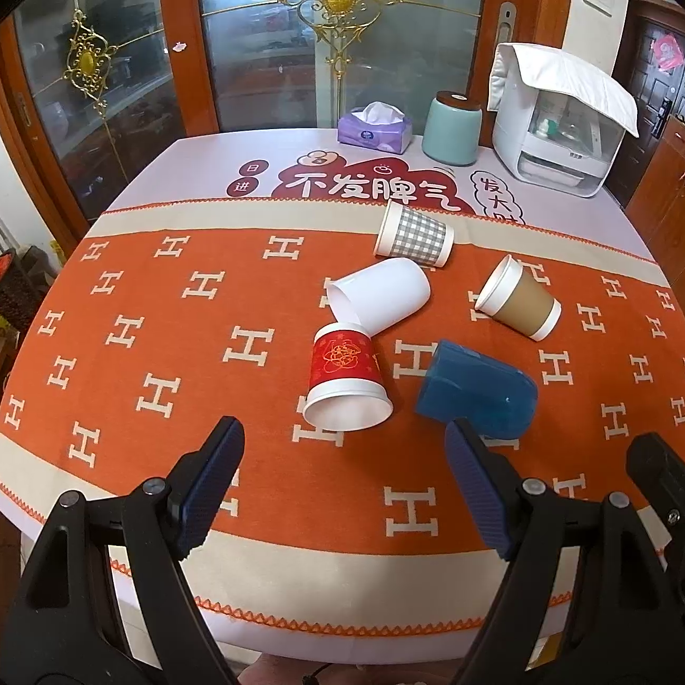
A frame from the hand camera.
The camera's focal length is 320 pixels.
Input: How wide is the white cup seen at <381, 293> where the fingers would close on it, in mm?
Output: Maybe 65 mm.
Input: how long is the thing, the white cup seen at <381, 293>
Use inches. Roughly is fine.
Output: 4 in end to end.
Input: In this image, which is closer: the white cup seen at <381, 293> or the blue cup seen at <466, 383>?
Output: The blue cup is closer.
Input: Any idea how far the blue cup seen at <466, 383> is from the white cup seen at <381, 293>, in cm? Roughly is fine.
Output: roughly 12 cm
